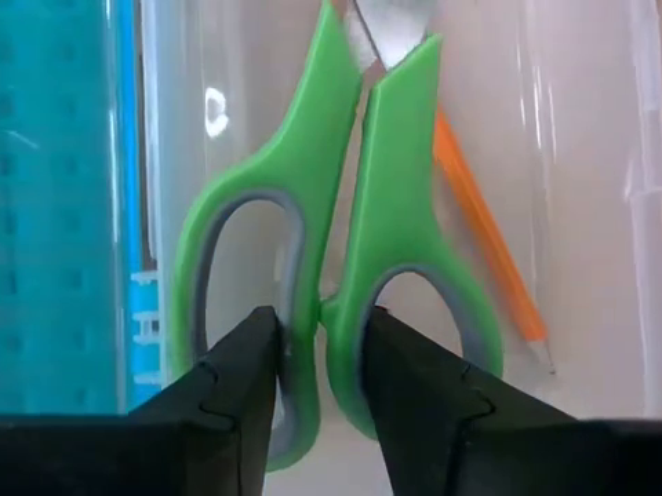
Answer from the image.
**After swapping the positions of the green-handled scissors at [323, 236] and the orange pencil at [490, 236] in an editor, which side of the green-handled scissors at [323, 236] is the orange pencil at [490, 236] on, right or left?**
left

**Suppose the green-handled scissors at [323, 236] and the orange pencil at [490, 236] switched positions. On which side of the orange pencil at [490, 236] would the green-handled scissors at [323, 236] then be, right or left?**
right

